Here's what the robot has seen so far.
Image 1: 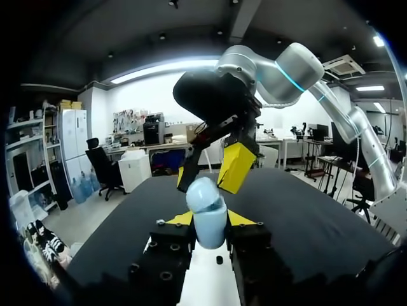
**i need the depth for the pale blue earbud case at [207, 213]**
0.09 m

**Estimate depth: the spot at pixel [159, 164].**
2.68 m

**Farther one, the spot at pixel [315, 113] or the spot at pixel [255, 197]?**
the spot at pixel [315, 113]

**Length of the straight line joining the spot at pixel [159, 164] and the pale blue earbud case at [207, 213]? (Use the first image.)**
2.83 m

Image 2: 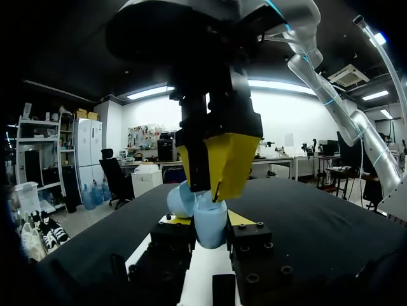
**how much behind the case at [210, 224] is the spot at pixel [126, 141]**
3.15 m

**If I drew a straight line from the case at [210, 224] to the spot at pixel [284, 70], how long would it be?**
3.74 m

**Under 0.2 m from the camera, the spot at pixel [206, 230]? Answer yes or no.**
yes

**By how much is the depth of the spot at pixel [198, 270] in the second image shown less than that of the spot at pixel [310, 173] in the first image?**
2.12 m

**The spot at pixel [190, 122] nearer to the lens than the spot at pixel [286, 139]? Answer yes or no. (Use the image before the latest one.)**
no

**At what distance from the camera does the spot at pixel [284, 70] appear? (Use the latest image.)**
2.44 m

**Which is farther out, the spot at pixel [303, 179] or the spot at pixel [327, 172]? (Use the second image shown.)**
the spot at pixel [303, 179]

